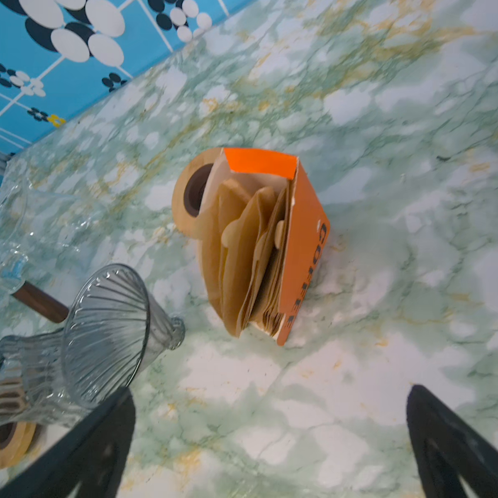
sideways offset of the open orange box at [254, 255] from fingertips: 0.008 m left
axial distance tip to the open orange box at [254, 255]: 0.092 m
